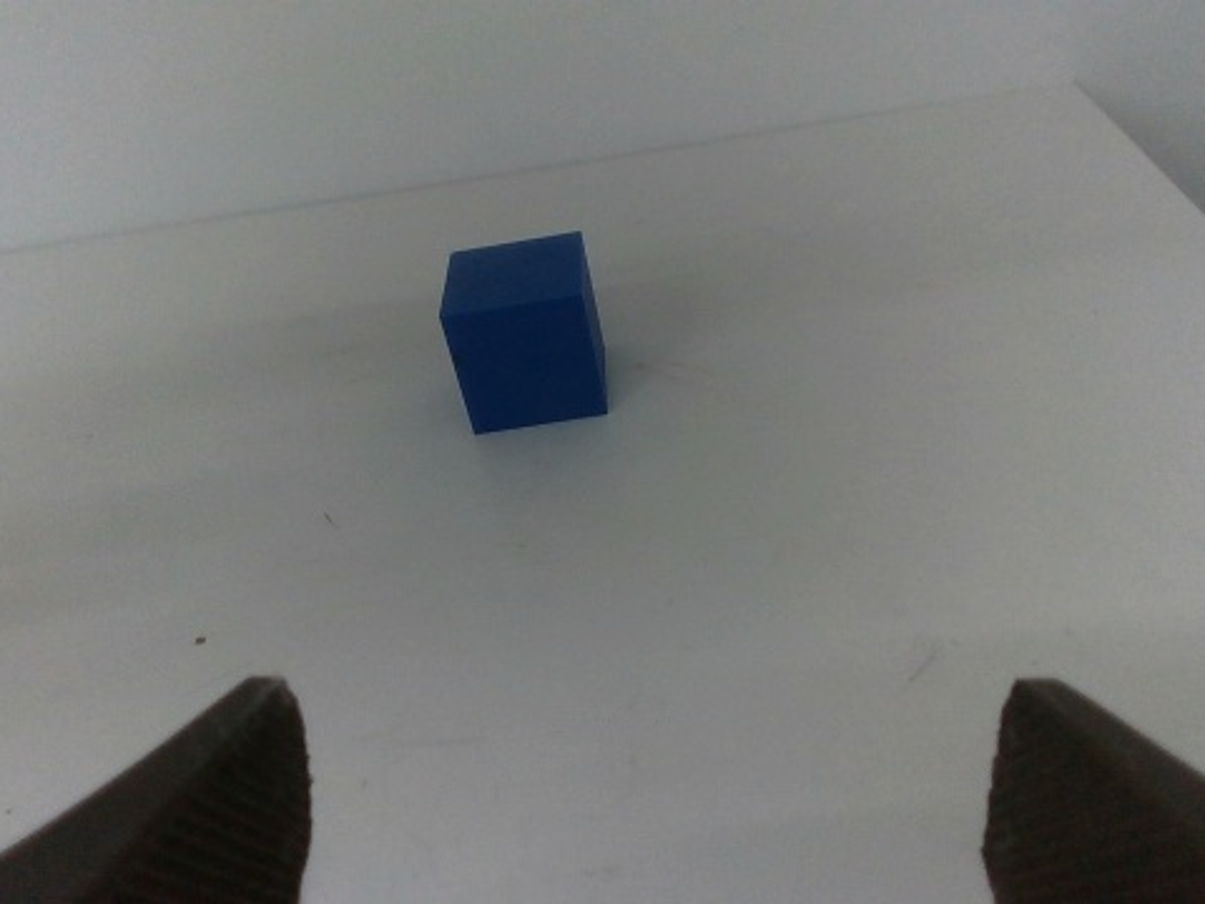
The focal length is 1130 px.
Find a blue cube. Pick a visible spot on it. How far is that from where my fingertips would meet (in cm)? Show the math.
Where the fingertips would meet: pixel (656, 752), depth ≈ 11.9 cm
Blue cube: pixel (518, 297), depth ≈ 39.6 cm
Forward = object depth - fingertip depth = 39.6 - 11.9 = 27.7 cm
Right of the fingertips ≈ -3.3 cm
Down from the fingertips ≈ -8.5 cm
Total distance = sqrt(forward^2 + right^2 + down^2) = sqrt(27.7^2 + (-3.3)^2 + (-8.5)^2) = 29.2 cm
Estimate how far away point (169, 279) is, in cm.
59.7
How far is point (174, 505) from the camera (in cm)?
42.1
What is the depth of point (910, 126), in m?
0.594
